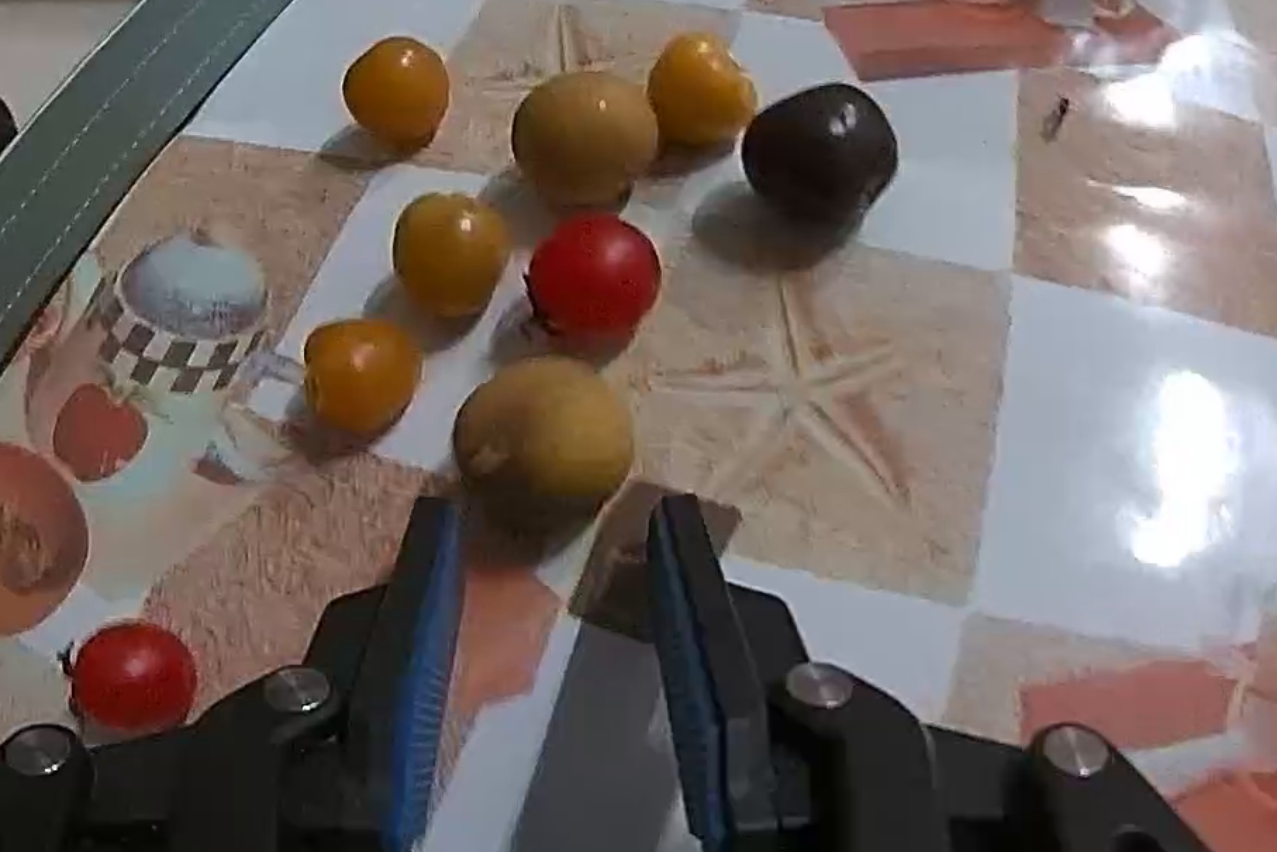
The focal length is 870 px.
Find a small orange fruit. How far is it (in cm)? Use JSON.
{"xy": [396, 86], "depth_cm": 17.6}
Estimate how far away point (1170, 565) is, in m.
0.108
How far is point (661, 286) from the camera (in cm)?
15.5
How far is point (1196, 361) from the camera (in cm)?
12.4
